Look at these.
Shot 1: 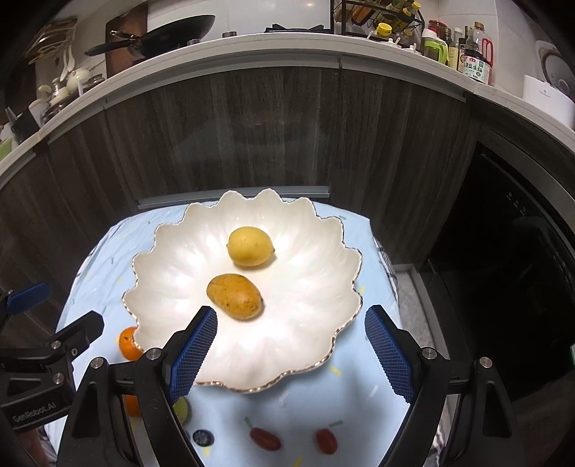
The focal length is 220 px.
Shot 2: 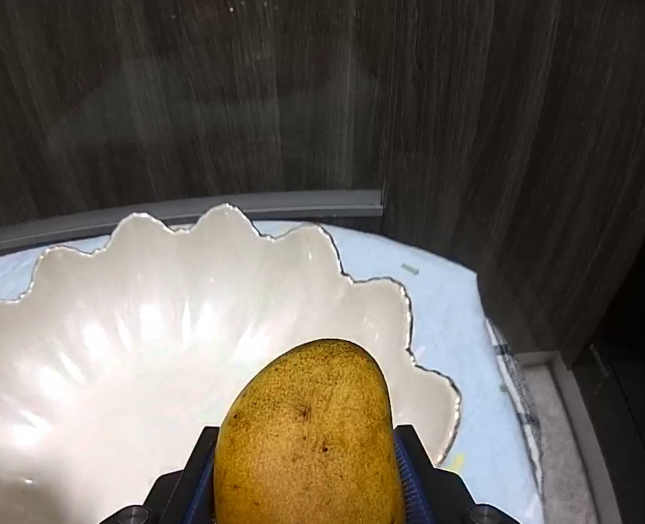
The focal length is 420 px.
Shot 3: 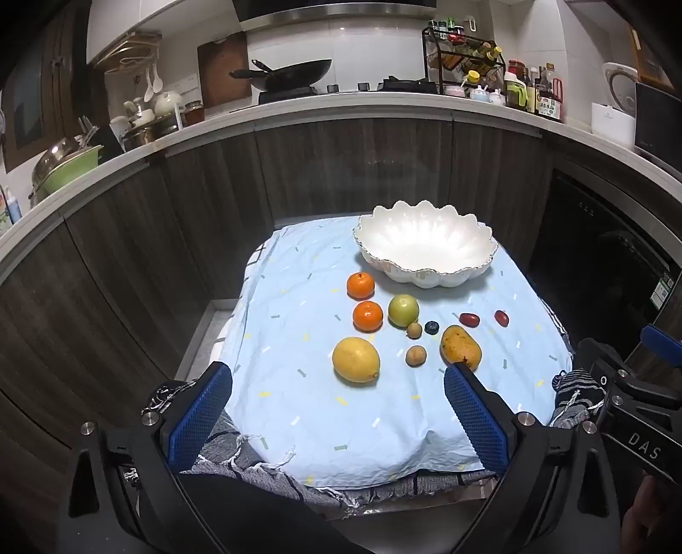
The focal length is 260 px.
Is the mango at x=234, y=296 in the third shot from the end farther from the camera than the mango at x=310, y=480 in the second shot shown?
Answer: yes
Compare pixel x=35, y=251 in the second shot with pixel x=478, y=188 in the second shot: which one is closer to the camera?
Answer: pixel x=35, y=251 in the second shot
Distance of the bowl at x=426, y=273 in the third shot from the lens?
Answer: 38.5 centimetres
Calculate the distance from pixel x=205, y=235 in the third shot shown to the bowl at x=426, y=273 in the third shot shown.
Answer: 83.0 centimetres
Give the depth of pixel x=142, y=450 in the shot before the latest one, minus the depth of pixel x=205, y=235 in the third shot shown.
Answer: -68.3 centimetres
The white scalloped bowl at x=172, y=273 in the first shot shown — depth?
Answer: 28.8 centimetres
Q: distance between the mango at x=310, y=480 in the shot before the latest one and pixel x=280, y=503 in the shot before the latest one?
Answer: 0.8 centimetres
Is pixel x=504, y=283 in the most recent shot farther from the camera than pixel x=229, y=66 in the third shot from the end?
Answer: yes
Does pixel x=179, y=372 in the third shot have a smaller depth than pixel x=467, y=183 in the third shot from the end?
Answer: no
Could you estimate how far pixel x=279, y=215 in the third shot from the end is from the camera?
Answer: 33.7 centimetres
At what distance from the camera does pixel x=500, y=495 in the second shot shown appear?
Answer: 17.9 centimetres
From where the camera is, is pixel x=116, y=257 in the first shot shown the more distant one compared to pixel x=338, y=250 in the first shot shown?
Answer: yes
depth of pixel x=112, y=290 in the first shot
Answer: 27.8 centimetres
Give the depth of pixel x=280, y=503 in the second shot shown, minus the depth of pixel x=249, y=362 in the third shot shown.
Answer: -27.8 centimetres
